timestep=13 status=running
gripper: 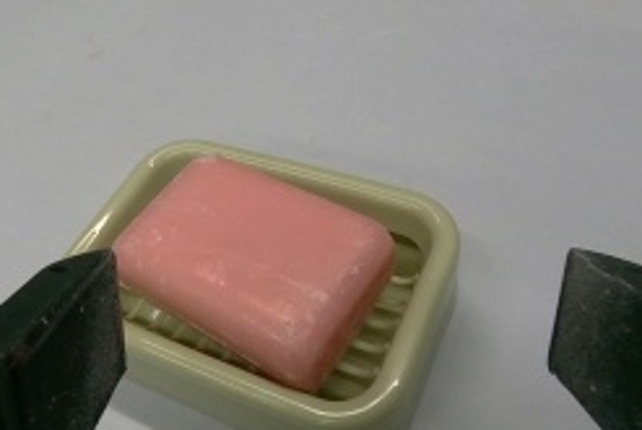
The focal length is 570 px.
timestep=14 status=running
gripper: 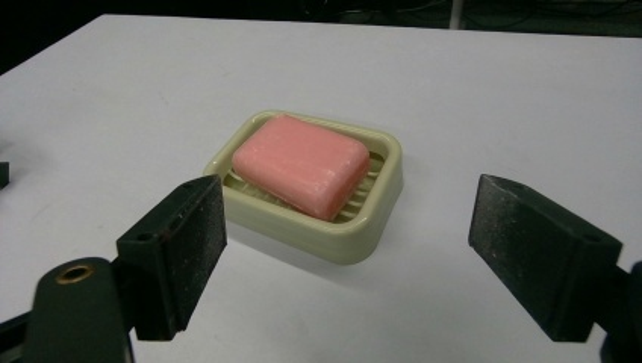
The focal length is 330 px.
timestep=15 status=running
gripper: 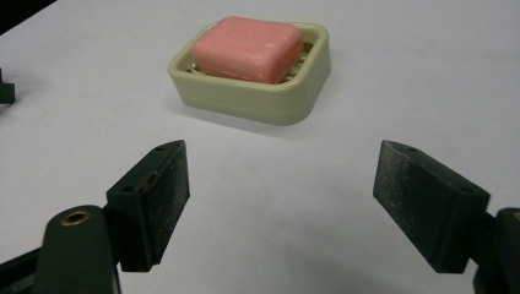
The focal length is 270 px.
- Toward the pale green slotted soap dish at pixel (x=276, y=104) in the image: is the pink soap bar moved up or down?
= down
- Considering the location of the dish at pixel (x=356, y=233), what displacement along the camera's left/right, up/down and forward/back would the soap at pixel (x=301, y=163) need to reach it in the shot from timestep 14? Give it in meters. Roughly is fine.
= right: 0.03, down: 0.04 and back: 0.02
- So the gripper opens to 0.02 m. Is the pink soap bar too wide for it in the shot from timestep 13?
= yes
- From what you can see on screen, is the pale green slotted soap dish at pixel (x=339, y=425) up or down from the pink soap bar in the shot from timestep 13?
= down
